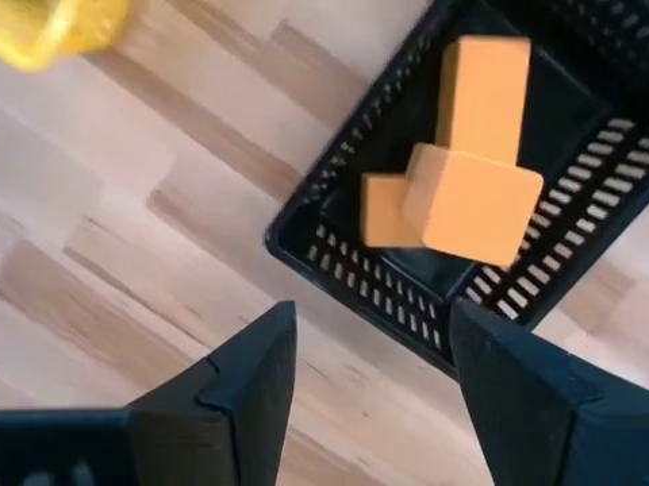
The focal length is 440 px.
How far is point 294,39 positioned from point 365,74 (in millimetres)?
37

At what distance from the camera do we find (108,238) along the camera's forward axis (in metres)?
0.230

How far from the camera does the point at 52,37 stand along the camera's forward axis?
15.1 cm

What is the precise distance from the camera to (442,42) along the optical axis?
20.0 cm

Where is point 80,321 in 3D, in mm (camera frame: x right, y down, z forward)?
(-133, 43, 242)

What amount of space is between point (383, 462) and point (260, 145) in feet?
0.654

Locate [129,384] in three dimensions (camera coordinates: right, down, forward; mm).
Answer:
(-111, 81, 251)

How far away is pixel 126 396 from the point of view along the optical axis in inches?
9.97

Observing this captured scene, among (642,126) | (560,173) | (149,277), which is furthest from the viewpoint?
(149,277)

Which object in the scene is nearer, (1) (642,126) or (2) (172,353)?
(1) (642,126)

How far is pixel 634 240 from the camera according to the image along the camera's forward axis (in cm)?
22.6

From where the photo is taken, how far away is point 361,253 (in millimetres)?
216

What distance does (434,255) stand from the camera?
22.6 cm

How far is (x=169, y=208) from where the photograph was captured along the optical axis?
0.226 meters

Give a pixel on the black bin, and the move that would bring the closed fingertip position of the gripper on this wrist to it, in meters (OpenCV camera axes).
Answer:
[560,207], offset (0.096, -0.036, 0.091)

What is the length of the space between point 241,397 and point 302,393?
0.199 meters

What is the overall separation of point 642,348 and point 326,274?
7.78 inches

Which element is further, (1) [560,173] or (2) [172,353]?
(2) [172,353]
